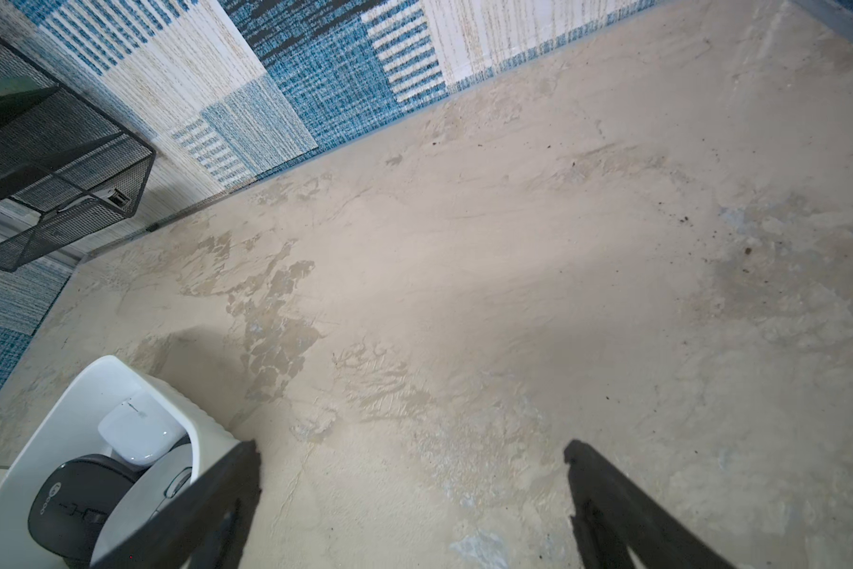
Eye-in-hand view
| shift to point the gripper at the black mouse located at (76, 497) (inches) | 10.8 to the left / 6.9 down |
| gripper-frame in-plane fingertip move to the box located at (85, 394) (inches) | 13.0 to the left / 5.9 down |
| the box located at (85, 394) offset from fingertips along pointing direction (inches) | 6.8 |
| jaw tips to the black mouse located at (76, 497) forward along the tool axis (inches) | 3.7 |
